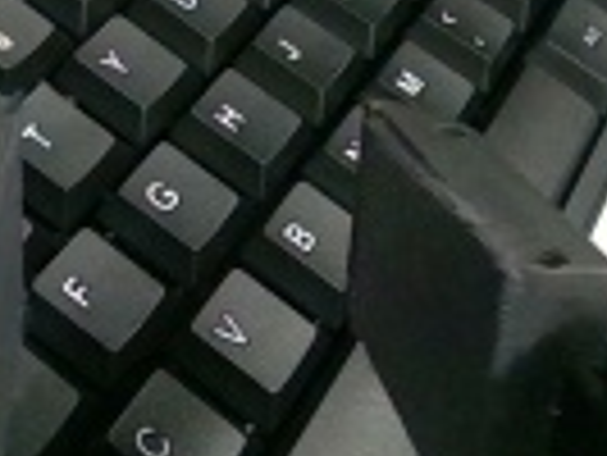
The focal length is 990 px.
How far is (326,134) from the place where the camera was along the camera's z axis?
16.2 cm

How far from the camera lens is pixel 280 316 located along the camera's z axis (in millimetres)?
139

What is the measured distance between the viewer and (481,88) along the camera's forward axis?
0.179m

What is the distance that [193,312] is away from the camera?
0.140m

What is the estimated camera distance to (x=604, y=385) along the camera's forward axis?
7.6 cm

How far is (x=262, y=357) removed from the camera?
136 mm

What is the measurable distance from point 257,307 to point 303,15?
0.181ft

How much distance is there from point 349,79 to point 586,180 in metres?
0.044

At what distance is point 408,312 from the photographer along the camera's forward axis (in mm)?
94

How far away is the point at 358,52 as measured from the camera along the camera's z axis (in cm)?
16.9

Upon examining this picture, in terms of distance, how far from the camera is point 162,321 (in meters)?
0.135

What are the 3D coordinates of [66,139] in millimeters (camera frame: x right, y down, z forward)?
(-34, -13, 138)

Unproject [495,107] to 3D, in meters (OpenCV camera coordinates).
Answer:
(0.032, -0.021, 0.178)

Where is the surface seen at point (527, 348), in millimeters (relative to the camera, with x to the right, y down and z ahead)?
(16, 9, 78)
